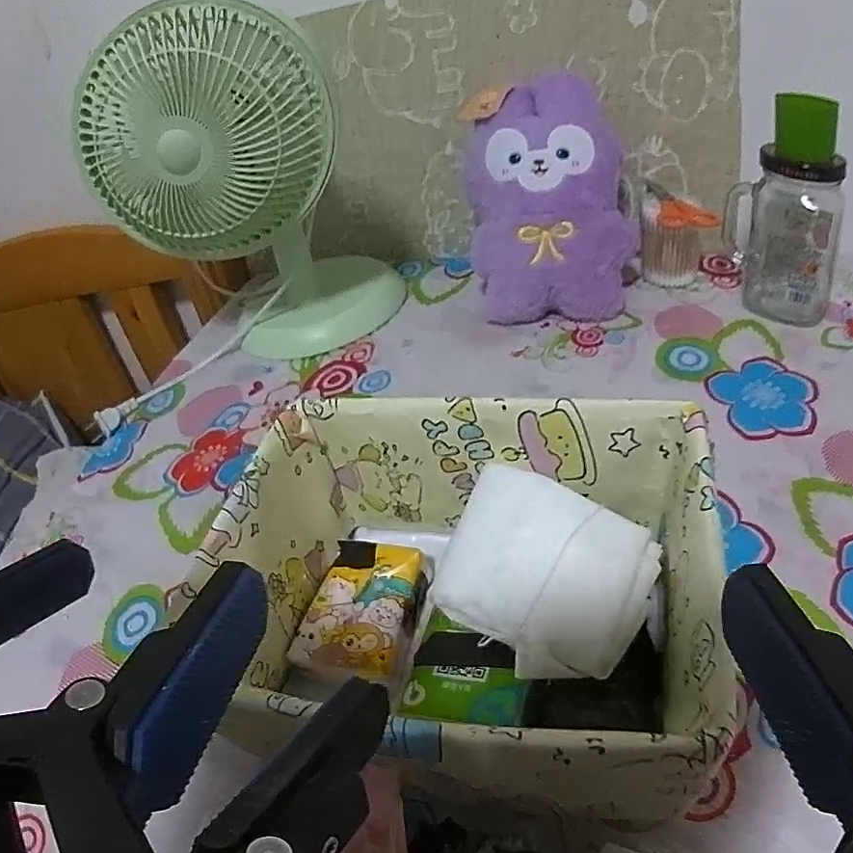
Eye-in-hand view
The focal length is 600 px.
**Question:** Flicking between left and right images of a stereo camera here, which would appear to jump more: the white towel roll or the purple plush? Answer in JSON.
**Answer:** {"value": "the white towel roll"}

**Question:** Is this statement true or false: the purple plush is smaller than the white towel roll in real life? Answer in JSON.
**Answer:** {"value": "false"}

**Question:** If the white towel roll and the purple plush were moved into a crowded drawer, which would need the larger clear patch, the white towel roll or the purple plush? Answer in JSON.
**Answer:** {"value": "the purple plush"}

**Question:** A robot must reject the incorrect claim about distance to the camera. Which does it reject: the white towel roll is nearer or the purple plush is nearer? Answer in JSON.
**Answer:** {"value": "the purple plush is nearer"}

